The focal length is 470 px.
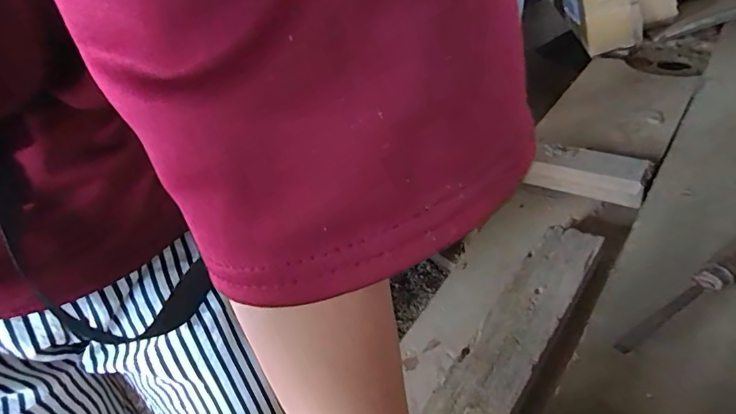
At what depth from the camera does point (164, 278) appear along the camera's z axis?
364 millimetres

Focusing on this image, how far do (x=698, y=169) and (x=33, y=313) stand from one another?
64.7cm

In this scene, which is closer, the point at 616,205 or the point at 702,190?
the point at 702,190

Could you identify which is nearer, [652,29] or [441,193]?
[441,193]

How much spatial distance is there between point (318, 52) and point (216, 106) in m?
0.029

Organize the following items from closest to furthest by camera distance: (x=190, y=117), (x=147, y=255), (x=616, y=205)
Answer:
(x=190, y=117) < (x=147, y=255) < (x=616, y=205)

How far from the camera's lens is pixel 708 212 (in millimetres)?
480

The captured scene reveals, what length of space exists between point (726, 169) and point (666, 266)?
0.610 ft

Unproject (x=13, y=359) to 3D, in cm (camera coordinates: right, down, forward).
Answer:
(-26.6, 11.4, 33.6)

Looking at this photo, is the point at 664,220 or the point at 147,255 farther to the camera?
the point at 664,220

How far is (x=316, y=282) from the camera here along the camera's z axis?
0.129m

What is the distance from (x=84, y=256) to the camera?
0.979ft

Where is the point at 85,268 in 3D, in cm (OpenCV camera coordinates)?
(-19.1, 4.1, 30.5)

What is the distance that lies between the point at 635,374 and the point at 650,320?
0.182 ft

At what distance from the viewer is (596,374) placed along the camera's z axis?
0.351 m

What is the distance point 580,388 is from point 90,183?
358 mm

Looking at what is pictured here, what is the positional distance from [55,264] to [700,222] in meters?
0.549

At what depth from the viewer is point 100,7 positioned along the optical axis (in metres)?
0.109

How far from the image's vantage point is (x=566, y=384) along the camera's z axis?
354mm

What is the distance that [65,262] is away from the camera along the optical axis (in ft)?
0.949

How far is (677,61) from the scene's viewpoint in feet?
2.898

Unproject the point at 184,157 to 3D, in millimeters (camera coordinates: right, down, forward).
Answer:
(-49, -13, 122)

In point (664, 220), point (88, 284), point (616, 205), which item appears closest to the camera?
point (88, 284)
